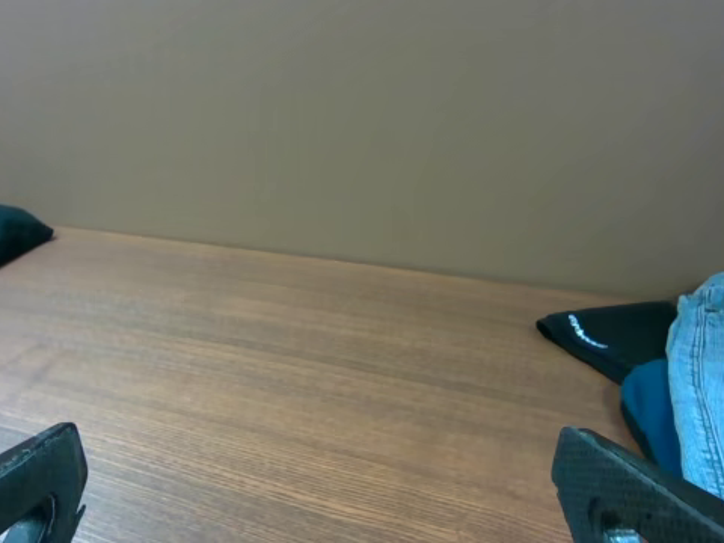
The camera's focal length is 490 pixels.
Give the lateral move that would center the gripper on the navy garment at (644, 391). Answer in inches.
=> Looks like 9.5 inches right.
At what distance from the camera does the navy garment at (644, 391) appear, in inches?
=> Approximately 14.7 inches.
